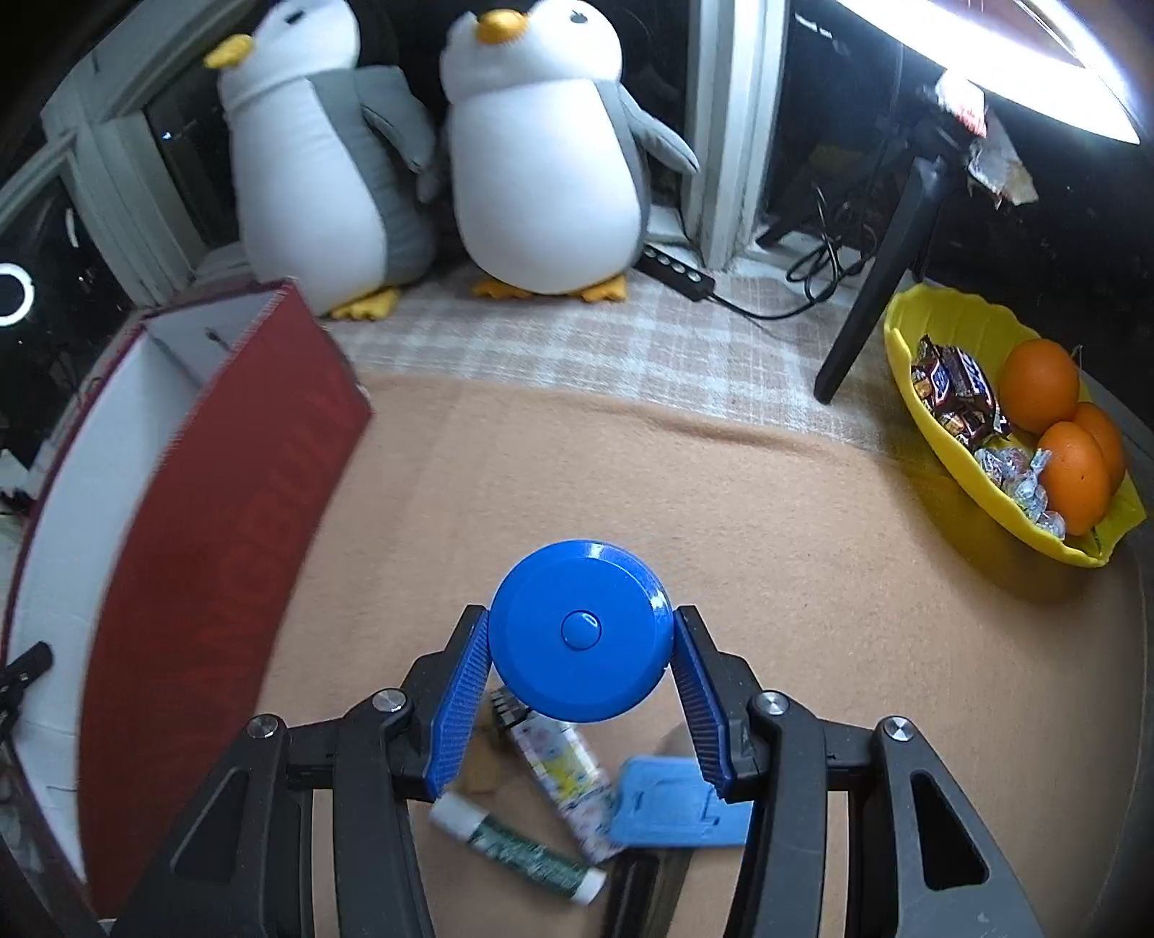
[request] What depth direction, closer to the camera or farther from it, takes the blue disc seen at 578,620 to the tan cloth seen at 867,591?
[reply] farther
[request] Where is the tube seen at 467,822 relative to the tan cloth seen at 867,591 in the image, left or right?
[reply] left
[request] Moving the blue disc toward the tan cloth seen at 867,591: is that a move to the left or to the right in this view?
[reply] right
